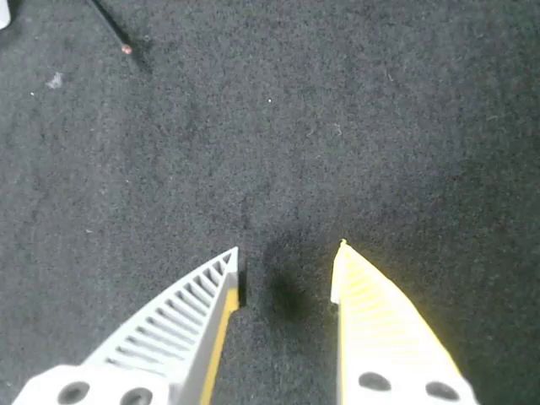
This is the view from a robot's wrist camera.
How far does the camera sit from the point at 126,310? 14.6 centimeters
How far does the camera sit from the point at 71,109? 16.0 centimeters
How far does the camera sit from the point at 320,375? 13.3 centimeters
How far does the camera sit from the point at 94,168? 15.4 centimeters
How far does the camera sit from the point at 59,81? 16.2 centimeters
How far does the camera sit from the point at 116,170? 15.3 centimeters
